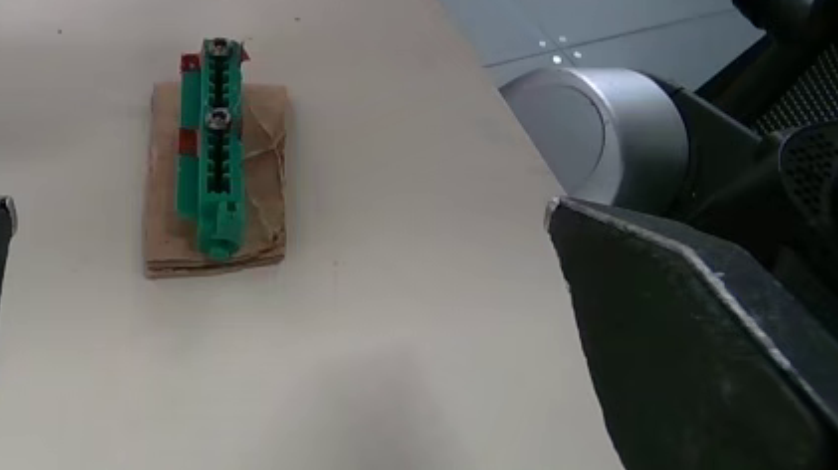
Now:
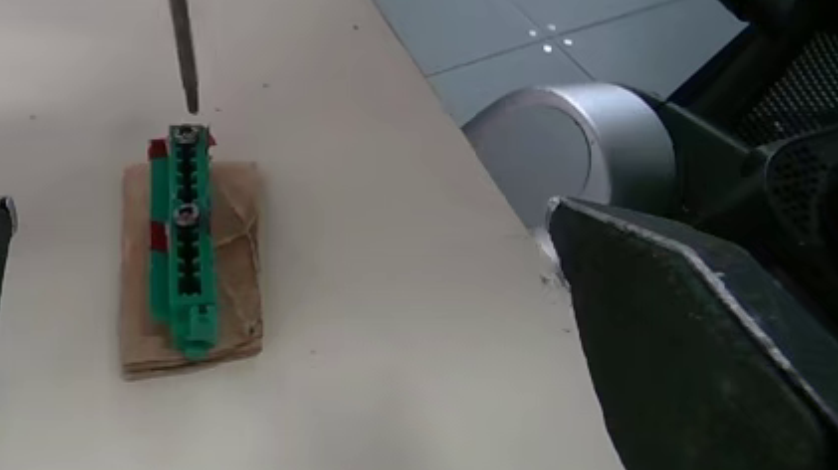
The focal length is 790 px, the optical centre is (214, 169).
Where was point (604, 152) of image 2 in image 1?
[618, 131]
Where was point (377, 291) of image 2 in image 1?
[400, 211]
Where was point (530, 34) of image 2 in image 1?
[540, 45]
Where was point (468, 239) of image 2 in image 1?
[492, 169]
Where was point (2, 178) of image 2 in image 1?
[33, 86]
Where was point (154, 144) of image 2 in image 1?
[186, 59]
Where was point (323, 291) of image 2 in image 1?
[347, 207]
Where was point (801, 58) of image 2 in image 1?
[813, 68]
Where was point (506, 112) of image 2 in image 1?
[522, 91]
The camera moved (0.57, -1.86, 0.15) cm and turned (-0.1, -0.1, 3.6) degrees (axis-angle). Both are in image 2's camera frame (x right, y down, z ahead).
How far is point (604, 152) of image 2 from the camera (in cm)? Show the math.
In image 1: (618, 131)
Lens distortion: small
Corrected for the turn = (618, 131) rotated by (0.1, 0.1, -3.6) degrees = (617, 104)
Parallax in y = 104 - 152 = -48 px
Pixels from centre = 104 - 169 = -65 px
Depth = (focal length · move down - pixels from centre · move ahead) / parallax = (790 · (-1.86) - (-65) · 0.15) / (-48) = (-1469.4 - (-9.75)) / (-48) = -1459.65 / (-48) = 30.4 cm
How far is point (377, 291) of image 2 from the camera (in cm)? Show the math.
In image 1: (400, 211)
Lens distortion: small
Corrected for the turn = (400, 211) rotated by (0.1, 0.1, -3.6) degrees = (404, 198)
Parallax in y = 198 - 291 = -93 px
Pixels from centre = 198 - 169 = 29 px
Depth = (focal length · move down - pixels from centre · move ahead) / parallax = (790 · (-1.86) - 29 · 0.15) / (-93) = (-1469.4 - 4.35) / (-93) = -1473.75 / (-93) = 15.8 cm
